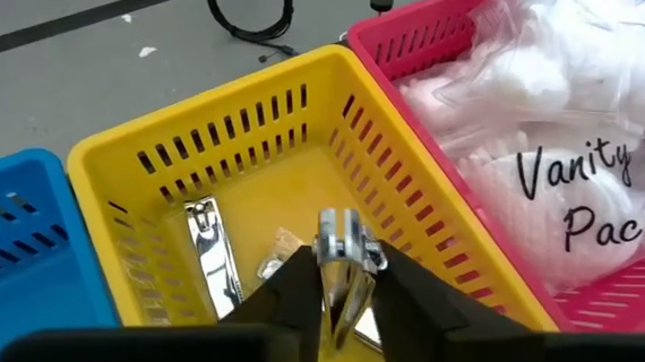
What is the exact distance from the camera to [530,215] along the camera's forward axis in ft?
0.466

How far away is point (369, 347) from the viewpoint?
0.156m

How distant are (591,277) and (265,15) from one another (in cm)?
137.4

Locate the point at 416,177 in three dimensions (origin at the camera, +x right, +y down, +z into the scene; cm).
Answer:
(3.6, -0.1, 14.1)

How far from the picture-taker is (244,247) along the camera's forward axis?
0.168 m

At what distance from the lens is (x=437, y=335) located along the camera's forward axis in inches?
2.37

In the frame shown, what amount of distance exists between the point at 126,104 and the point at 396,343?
4.202 feet

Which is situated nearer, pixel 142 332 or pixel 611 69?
pixel 142 332

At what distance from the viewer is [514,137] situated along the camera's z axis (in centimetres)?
14.3

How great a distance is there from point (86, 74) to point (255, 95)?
1.321 m

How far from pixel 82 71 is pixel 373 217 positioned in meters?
1.356

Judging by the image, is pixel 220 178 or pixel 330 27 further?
pixel 330 27

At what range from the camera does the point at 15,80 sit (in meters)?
1.149

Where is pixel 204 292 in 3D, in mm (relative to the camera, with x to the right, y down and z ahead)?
(-52, 49, 157)

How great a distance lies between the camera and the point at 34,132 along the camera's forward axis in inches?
42.71

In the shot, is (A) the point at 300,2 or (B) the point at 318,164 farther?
(A) the point at 300,2

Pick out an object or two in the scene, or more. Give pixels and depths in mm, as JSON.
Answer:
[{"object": "yellow bin", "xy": [172, 151], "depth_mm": 144}, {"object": "silver nail clipper", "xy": [340, 258], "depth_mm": 86}]

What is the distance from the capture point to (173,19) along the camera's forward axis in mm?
1307
